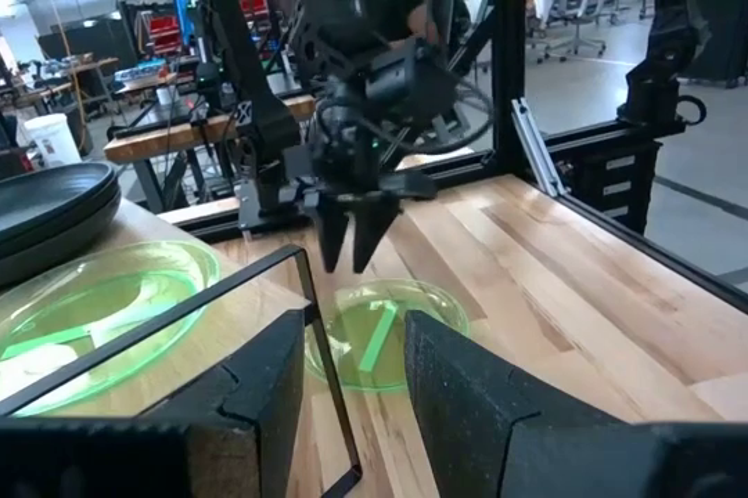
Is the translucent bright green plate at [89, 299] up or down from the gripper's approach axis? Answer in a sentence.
Move the gripper down.
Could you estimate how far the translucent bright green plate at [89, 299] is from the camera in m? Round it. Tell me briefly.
Maybe 0.28 m.
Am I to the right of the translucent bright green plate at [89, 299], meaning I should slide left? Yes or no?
yes
